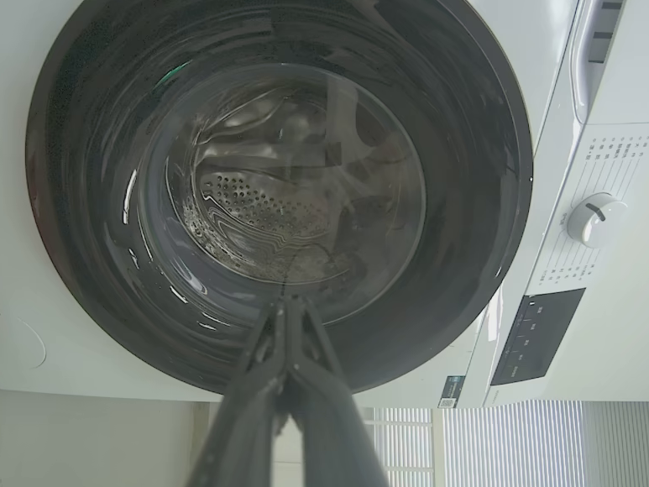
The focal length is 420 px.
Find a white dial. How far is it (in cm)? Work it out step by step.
Location: (594, 222)
Edge pixels: (582, 243), (611, 196)
Size in the image = √((611 - 582)² + (243 - 196)²) = 55 px
Actual size ≈ 5.7 cm
Distance from the camera = focal length · actual size / size in the image = 420 · 5.7 / 55 = 43.5 cm
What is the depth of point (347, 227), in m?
0.496
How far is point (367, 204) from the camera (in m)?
0.472
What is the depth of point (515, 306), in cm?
51.4
